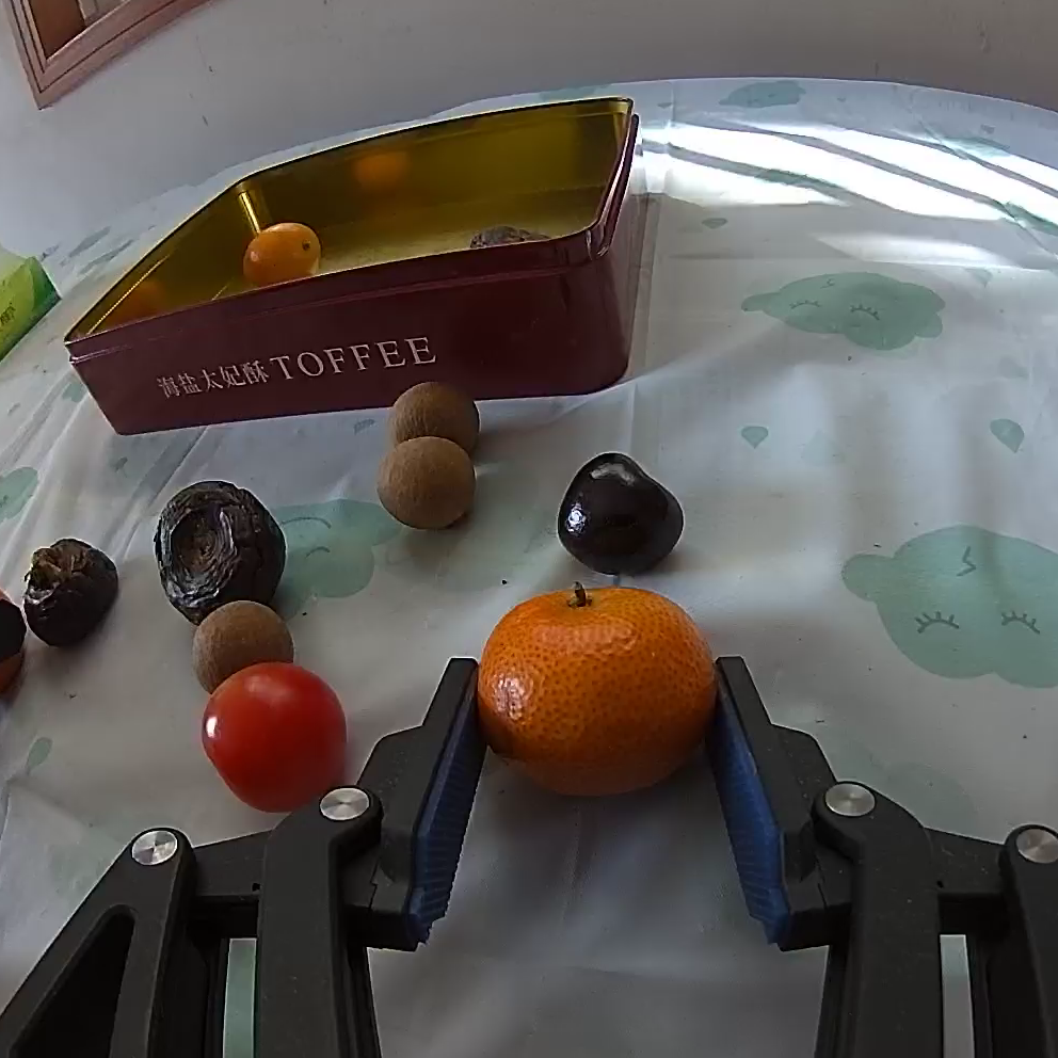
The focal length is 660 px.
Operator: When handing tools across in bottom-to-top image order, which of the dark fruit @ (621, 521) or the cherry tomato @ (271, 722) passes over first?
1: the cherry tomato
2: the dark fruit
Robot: 1
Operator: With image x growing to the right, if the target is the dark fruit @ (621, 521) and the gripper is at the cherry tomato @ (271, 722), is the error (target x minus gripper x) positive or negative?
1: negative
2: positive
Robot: 2
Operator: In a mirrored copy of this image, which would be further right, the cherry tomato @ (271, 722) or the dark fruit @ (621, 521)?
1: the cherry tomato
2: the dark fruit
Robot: 1
